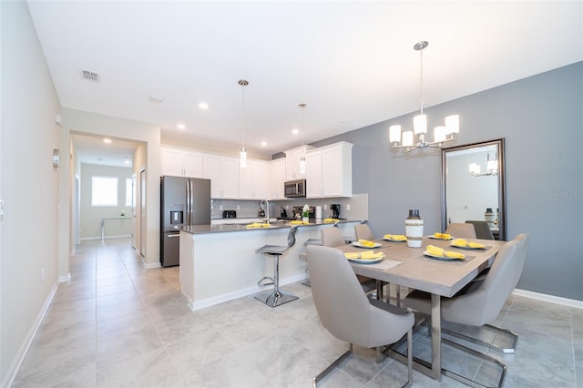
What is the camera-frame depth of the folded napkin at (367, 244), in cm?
225.6
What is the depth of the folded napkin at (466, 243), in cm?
220.3
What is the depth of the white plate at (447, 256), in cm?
176.6
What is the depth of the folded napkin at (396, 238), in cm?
266.0
